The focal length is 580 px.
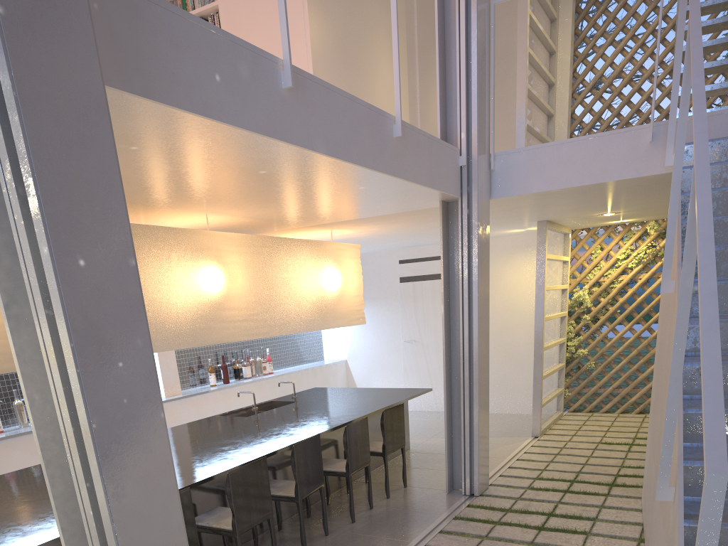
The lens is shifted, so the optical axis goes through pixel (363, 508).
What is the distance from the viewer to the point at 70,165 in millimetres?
839

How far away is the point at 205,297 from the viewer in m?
2.25

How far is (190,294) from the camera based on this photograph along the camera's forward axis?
218cm

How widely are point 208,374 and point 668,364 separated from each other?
9.41ft

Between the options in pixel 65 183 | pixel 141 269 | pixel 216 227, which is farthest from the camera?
pixel 216 227

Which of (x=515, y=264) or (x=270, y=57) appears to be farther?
(x=515, y=264)

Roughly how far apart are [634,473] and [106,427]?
100 inches

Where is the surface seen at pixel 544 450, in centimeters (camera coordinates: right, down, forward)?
(103, -33, 334)

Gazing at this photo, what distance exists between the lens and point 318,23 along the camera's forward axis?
252 cm

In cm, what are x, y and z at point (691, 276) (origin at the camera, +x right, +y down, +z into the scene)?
(60, -43, 108)

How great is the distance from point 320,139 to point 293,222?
49.5 inches

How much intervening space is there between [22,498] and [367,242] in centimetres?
281

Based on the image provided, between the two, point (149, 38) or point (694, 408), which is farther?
point (694, 408)

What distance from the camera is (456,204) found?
93.0 inches

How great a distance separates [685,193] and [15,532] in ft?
7.03

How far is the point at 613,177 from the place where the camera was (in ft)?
7.08

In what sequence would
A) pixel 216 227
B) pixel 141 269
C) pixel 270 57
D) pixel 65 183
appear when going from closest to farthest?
pixel 65 183 < pixel 270 57 < pixel 141 269 < pixel 216 227

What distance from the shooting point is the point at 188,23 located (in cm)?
108

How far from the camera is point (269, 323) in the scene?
2593 millimetres

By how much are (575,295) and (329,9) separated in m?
2.35

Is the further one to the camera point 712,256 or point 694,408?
point 694,408

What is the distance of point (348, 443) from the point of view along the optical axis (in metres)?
2.34

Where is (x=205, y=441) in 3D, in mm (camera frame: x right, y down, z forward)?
(-654, -277, 2419)
